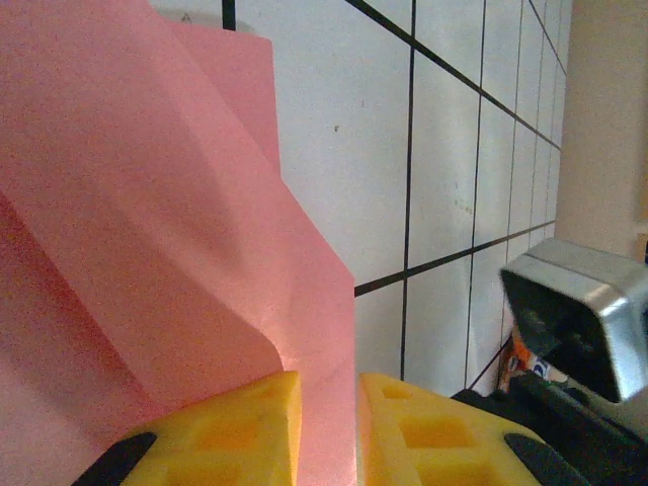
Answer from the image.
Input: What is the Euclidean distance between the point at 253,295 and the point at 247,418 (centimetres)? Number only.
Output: 2.8
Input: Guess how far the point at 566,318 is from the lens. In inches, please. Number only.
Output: 5.0
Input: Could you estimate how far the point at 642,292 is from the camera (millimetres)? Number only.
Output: 108
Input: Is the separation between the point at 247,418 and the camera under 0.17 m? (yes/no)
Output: yes
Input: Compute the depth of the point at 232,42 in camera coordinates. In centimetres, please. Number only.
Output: 9.3
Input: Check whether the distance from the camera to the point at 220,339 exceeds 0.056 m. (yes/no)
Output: yes
